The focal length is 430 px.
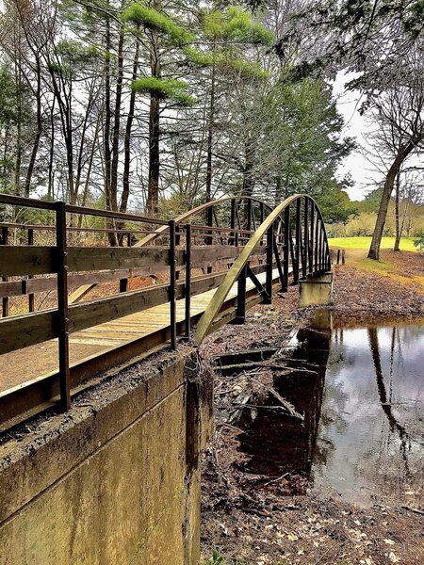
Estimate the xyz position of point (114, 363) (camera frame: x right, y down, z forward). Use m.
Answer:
(-0.69, 0.58, 3.08)

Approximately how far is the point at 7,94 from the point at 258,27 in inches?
361

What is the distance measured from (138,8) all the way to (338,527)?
13.5m

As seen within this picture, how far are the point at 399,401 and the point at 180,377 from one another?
7.30 metres

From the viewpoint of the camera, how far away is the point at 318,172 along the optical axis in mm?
26453

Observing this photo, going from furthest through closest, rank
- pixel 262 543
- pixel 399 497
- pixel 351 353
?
pixel 351 353 > pixel 399 497 > pixel 262 543

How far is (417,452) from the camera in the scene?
707cm

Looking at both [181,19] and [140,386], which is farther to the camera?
[181,19]

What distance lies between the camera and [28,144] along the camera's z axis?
648 inches

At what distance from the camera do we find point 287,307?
1861 centimetres

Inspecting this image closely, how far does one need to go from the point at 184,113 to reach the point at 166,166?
220 centimetres

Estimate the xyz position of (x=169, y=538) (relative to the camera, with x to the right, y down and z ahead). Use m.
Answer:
(-0.33, 1.99, 3.38)

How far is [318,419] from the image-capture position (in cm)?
832

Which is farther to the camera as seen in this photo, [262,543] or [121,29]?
[121,29]

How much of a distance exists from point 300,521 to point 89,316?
4162 mm

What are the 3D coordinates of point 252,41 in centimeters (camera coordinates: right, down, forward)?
(146, -856, 1546)

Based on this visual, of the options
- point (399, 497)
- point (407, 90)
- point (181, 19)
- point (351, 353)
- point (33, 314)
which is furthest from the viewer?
point (407, 90)

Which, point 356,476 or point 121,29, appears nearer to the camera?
point 356,476

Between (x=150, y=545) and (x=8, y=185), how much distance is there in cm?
1414

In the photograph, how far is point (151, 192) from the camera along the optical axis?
1642 centimetres

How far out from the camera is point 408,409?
8859mm

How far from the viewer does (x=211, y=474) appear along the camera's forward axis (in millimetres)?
6254

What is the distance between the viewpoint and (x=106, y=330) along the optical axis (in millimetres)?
4047
